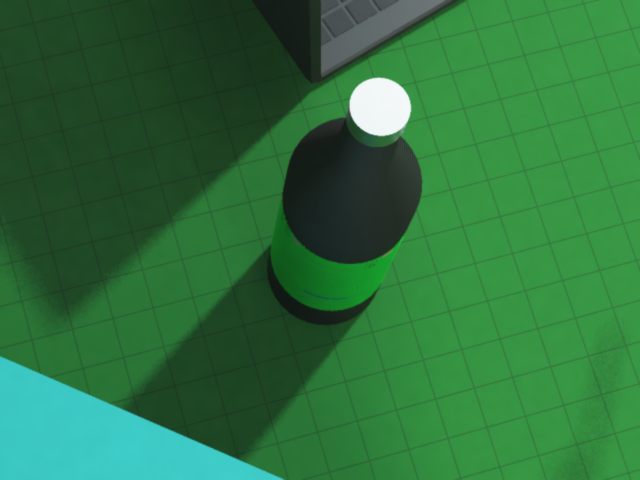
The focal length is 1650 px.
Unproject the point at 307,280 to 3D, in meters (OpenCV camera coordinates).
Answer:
(-0.008, 0.024, 0.997)

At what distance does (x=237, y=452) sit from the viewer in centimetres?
105.8

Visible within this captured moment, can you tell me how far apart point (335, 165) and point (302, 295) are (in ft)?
0.58

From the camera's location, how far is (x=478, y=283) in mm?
1104

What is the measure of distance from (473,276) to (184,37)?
25.7cm

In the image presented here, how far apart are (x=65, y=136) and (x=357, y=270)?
0.26 m

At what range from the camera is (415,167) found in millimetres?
912

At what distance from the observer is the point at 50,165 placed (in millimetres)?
1101

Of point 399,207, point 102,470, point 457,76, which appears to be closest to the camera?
point 102,470

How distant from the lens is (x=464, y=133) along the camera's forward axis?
44.63 inches

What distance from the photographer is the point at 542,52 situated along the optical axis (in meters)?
1.16

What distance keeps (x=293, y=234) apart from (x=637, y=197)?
0.30m

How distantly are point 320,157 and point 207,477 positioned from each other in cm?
22.1

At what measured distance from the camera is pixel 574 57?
115.7cm

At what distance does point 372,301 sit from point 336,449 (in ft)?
0.33

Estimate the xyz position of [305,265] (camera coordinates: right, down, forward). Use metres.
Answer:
(-0.009, 0.015, 0.972)

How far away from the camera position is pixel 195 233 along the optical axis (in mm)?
1096

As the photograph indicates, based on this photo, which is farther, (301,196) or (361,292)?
(361,292)

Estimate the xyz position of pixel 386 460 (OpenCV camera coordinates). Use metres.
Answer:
(0.043, 0.142, 1.065)

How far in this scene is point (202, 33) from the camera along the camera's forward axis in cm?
113.7

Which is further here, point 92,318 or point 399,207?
point 92,318

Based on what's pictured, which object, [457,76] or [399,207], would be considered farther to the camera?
[457,76]

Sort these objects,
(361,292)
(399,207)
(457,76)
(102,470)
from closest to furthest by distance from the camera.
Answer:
1. (102,470)
2. (399,207)
3. (361,292)
4. (457,76)
